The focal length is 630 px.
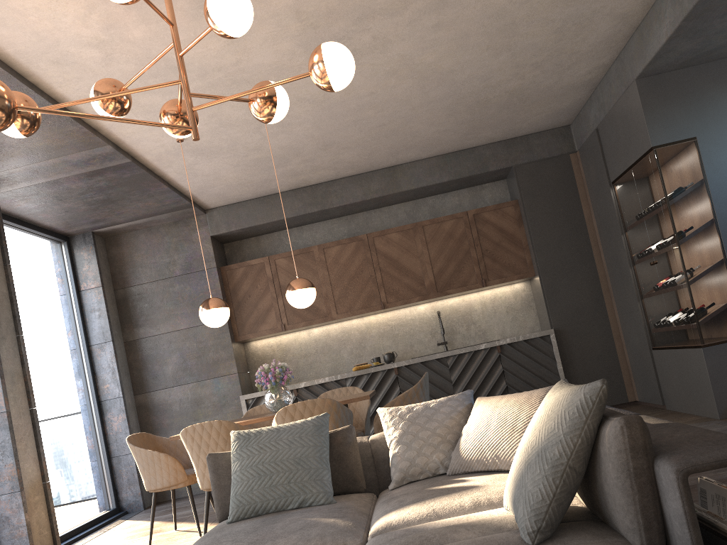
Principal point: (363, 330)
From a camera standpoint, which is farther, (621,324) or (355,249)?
(355,249)

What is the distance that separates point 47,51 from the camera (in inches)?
138

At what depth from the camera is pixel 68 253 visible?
21.8ft

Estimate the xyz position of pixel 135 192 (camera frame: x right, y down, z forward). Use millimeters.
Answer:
(-2122, -1281, 5848)

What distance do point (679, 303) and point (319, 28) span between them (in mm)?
3506

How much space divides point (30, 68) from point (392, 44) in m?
2.25

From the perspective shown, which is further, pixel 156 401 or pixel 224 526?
pixel 156 401

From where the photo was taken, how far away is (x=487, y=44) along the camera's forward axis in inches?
178

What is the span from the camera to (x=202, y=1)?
336cm

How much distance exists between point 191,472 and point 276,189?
3346mm

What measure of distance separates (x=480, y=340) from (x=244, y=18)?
5.24m

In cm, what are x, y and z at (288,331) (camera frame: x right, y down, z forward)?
(-84, 1, 706)

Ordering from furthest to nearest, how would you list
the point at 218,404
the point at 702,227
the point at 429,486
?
the point at 218,404 → the point at 702,227 → the point at 429,486

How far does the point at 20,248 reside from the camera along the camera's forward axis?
587 centimetres

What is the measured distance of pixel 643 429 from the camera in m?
1.60

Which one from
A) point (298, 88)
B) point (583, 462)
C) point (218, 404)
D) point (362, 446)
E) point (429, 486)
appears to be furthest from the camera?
point (218, 404)

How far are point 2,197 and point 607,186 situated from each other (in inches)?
214

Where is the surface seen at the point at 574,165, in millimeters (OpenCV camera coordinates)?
(2242, -1750, 6678)

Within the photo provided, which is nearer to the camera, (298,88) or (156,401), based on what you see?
(298,88)

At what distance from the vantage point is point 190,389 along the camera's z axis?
6889 millimetres

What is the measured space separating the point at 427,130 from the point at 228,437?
11.8 ft

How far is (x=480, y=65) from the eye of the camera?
4846mm

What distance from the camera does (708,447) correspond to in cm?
157
